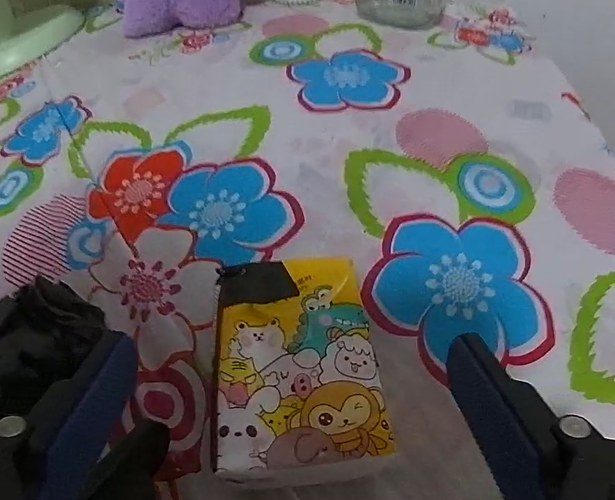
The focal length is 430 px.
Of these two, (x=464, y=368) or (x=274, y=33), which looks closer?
(x=464, y=368)

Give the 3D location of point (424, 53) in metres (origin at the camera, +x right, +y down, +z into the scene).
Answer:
(0.091, -0.149, 0.296)

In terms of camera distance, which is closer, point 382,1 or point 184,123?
point 184,123

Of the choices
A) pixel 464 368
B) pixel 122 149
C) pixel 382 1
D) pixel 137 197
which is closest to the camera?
pixel 464 368

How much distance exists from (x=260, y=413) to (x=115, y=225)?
127 millimetres

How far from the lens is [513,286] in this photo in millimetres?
165

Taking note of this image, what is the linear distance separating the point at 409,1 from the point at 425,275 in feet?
0.84

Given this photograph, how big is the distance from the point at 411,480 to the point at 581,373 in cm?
7.9

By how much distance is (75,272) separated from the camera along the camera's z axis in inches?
7.00

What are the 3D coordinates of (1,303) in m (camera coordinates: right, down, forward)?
(-0.116, 0.023, 0.133)

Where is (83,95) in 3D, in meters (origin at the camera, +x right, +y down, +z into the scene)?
(-0.174, -0.119, 0.286)

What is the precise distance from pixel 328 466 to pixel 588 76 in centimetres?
59.9

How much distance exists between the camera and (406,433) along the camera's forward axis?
0.13 meters

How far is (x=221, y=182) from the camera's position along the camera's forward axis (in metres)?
0.21

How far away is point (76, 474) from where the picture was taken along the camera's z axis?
72mm

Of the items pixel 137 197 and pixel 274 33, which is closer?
pixel 137 197

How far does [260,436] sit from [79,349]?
7.4 cm

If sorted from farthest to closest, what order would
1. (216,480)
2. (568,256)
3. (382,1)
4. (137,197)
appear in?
(382,1), (137,197), (568,256), (216,480)

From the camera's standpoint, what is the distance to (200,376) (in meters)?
0.15

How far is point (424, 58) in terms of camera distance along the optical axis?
289 mm

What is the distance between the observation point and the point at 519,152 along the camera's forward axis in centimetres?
21.9

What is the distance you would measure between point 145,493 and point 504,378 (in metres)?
0.09

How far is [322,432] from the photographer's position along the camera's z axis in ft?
0.36
